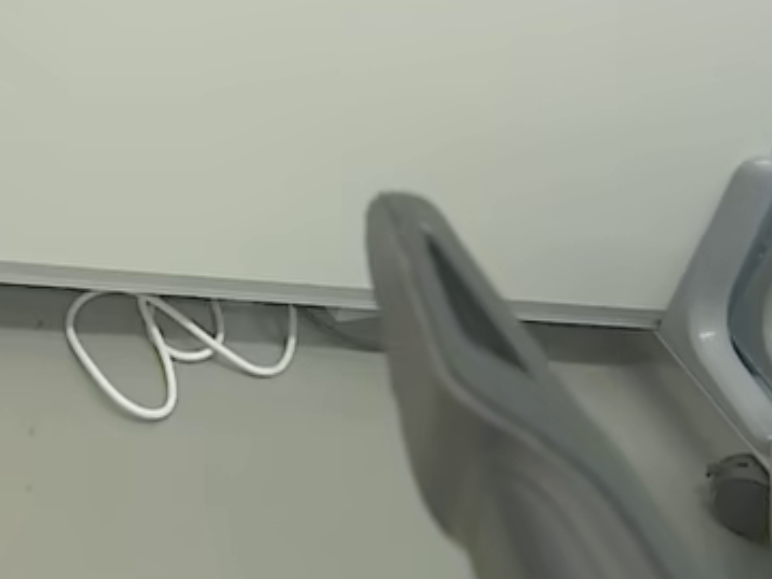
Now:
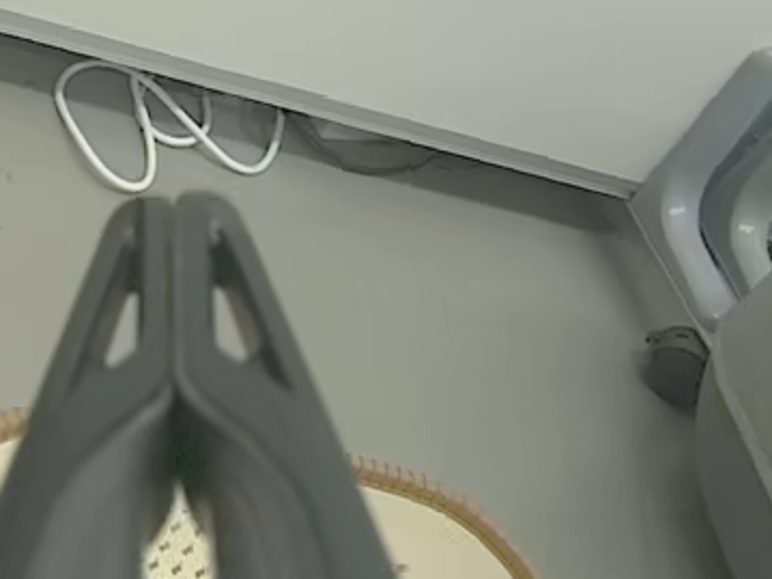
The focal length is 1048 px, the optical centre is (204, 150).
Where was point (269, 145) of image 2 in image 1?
[287, 341]
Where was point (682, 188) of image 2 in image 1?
[706, 310]
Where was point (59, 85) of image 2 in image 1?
[68, 321]
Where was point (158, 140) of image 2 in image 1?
[174, 359]
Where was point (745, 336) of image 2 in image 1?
out of view
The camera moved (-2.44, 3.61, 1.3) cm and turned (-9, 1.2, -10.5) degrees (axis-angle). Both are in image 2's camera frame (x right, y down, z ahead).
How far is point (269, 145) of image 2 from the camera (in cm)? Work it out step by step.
In image 1: (287, 341)
Lens distortion: small
Without the rotation = (287, 341) rotated by (9, -1.2, 10.5) degrees = (243, 185)
Disparity in y = 185 − 145 = 40 px
Pixels from centre = 185 − 150 = 35 px
Depth = (focal length × move down − pixels from centre × move ahead) / disparity = (1048 × 3.61 − 35 × 1.3) / 40 = (3783.28 − 45.5) / 40 = 3737.78 / 40 = 93.4 cm
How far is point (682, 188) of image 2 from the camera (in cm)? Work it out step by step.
In image 1: (706, 310)
Lens distortion: small
Without the rotation = (706, 310) rotated by (9, -1.2, 10.5) degrees = (649, 228)
Disparity in y = 228 − 188 = 40 px
Pixels from centre = 228 − 150 = 78 px
Depth = (focal length × move down − pixels from centre × move ahead) / disparity = (1048 × 3.61 − 78 × 1.3) / 40 = (3783.28 − 101.4) / 40 = 3681.88 / 40 = 92.0 cm
